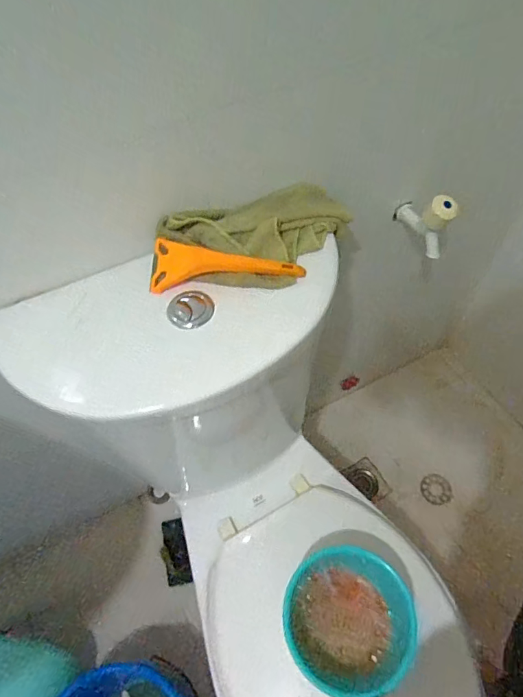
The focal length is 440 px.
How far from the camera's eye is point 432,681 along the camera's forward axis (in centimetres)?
56.2

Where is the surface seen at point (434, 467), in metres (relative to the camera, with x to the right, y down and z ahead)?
(0.423, 0.292, 1.086)

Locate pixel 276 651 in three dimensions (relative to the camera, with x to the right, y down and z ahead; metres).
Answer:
(0.020, 0.412, 0.603)

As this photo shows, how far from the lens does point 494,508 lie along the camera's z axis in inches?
40.82

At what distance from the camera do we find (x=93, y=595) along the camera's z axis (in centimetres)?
90.7

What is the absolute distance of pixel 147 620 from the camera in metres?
0.922

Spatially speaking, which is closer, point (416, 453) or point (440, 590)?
point (440, 590)

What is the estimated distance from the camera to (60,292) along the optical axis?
0.481 meters

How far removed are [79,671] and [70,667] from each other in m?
0.020

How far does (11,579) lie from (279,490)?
0.562 meters

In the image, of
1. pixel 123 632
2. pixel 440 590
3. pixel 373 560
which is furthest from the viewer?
pixel 123 632

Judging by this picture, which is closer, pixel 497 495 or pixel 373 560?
pixel 373 560

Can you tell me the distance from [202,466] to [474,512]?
67.4cm

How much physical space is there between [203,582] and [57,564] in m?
0.388

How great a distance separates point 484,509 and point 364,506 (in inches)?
19.56

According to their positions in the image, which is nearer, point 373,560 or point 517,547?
point 373,560

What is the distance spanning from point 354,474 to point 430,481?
18.1 cm

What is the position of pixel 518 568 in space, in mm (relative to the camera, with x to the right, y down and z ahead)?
(551, 472, 951)

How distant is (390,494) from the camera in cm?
107.0

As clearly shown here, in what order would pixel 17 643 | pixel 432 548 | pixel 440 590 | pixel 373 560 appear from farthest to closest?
1. pixel 432 548
2. pixel 17 643
3. pixel 440 590
4. pixel 373 560

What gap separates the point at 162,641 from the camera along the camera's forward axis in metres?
0.908

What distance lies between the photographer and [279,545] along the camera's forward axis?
67.0cm

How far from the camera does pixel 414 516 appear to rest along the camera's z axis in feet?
3.369
